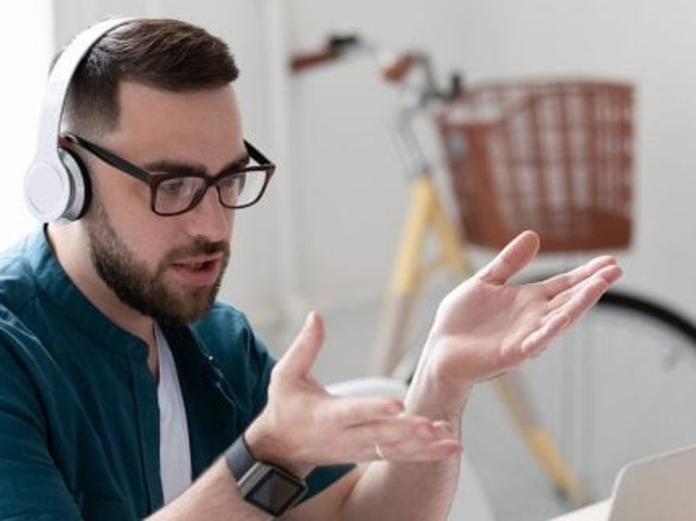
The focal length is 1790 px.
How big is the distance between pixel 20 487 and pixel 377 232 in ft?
7.00

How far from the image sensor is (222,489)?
143 cm

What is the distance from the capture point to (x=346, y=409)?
1.33m

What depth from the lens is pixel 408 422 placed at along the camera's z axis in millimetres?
1309

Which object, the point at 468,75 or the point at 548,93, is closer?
the point at 548,93

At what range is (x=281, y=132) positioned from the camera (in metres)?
3.10

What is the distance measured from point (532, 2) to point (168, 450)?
2098 mm

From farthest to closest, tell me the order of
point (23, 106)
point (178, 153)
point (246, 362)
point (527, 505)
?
point (527, 505) > point (23, 106) > point (246, 362) > point (178, 153)

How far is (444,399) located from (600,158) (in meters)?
1.59

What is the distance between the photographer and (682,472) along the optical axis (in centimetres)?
142

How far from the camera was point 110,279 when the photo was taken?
164 cm

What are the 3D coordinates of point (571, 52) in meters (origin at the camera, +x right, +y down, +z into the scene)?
(0.45, -0.42, 3.61)

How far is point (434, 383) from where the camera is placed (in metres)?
1.61

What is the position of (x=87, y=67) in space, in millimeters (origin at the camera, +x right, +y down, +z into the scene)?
(-239, -177, 1631)

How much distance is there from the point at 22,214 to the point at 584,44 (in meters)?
1.32

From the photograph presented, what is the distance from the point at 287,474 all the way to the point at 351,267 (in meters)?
2.08

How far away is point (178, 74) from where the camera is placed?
5.29ft

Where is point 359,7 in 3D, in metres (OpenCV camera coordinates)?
(0.02, -0.48, 3.41)

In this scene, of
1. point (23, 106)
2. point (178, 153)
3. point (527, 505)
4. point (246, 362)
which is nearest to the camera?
point (178, 153)

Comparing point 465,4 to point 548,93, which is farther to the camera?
point 465,4

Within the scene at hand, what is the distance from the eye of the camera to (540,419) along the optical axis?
139 inches

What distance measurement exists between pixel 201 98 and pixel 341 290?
183 cm
